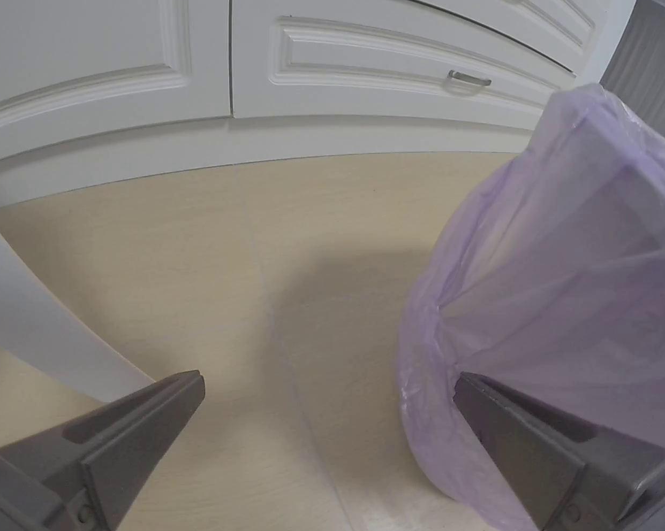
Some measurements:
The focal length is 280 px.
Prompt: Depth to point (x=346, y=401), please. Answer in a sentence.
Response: Its depth is about 23.4 centimetres.

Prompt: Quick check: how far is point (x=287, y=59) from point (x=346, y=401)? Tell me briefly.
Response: Best guess: 38.8 centimetres.

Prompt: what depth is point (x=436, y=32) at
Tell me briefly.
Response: Around 31.2 centimetres.

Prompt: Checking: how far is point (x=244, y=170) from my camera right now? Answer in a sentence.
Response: It's roughly 39.3 centimetres from the lens.

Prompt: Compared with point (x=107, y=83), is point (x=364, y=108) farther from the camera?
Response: Yes.

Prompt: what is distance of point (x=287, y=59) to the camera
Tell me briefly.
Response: Around 29.0 centimetres.

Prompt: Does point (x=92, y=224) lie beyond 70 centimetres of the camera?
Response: No.

